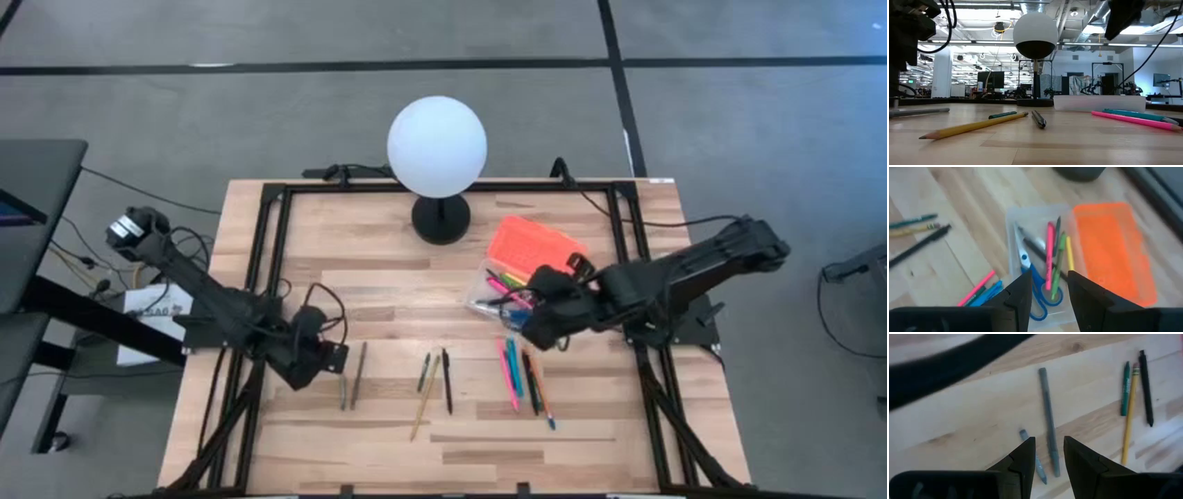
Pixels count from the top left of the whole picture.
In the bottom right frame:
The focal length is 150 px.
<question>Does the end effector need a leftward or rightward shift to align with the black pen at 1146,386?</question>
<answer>It's right for the black pen at 1146,386.</answer>
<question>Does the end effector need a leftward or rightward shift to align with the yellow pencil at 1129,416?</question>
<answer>It's right for the yellow pencil at 1129,416.</answer>
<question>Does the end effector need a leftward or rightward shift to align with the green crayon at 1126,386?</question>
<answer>It's right for the green crayon at 1126,386.</answer>
